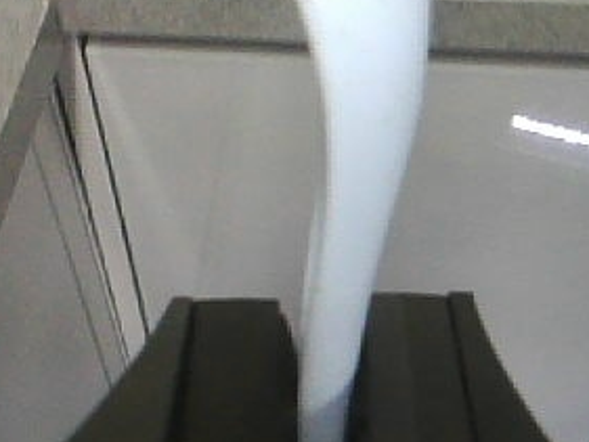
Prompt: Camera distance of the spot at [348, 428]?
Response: 10.2 cm

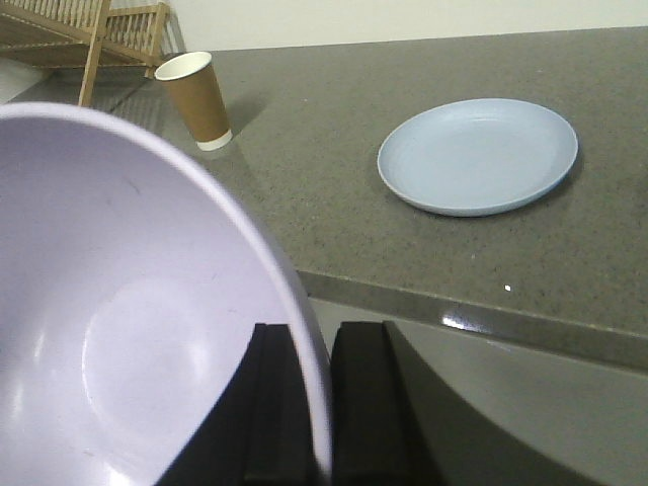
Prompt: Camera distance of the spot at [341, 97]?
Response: 84.9 cm

